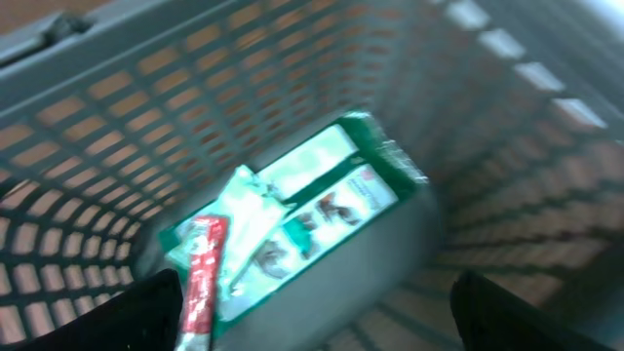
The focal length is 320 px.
**Find the depth of pixel (x=405, y=29).
Options: 18.8 centimeters | 30.8 centimeters**
30.8 centimeters

**Out of pixel (x=373, y=335) and pixel (x=118, y=31), which is closer in?
Options: pixel (x=118, y=31) | pixel (x=373, y=335)**
pixel (x=118, y=31)

**Pixel (x=371, y=198) — depth?
Options: 303.8 centimeters | 154.3 centimeters | 78.4 centimeters | 39.8 centimeters**
39.8 centimeters

**How far is pixel (x=280, y=285) from me, looking through this camera?
Options: 36.4 centimeters | 18.2 centimeters**
36.4 centimeters

**Would pixel (x=383, y=286) be more than 20 centimeters from the camera in this shot?
Options: Yes | No**
Yes

